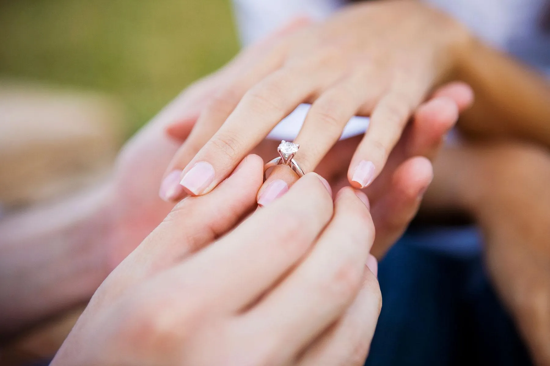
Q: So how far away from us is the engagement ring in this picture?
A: 8.1 inches
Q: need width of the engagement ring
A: 0.7 inches
